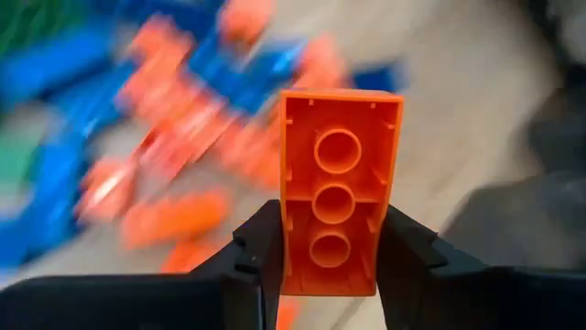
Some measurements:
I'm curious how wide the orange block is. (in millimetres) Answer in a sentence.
I'd put it at 32 mm.
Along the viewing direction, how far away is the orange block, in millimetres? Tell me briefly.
Roughly 93 mm from the viewpoint.
